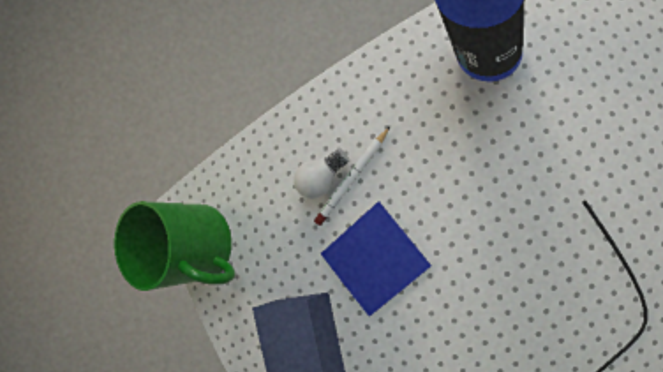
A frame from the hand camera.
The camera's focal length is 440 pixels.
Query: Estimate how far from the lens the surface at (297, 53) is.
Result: Approximately 140.5 cm.
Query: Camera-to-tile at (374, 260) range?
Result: Approximately 38.5 cm.
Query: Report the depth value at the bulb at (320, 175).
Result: Approximately 38.5 cm.
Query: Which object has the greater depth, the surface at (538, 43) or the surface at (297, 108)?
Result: The surface at (297, 108).
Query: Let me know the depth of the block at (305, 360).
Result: Approximately 36.0 cm.
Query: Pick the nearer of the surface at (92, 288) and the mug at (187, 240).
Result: The mug at (187, 240).
